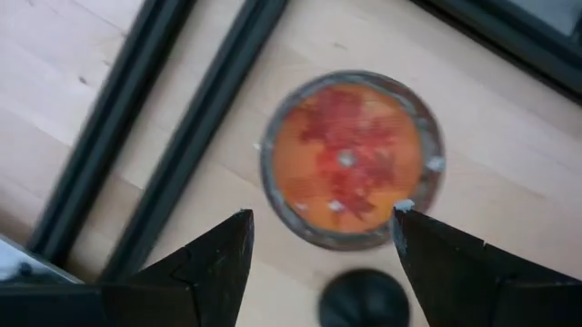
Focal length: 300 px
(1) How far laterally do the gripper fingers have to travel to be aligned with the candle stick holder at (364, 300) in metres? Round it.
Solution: 0.04 meters right
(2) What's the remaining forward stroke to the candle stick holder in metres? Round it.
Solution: 0.07 meters
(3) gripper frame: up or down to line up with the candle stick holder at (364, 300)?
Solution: down
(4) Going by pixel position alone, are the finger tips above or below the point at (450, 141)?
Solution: below
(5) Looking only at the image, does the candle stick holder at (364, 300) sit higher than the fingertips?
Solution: no
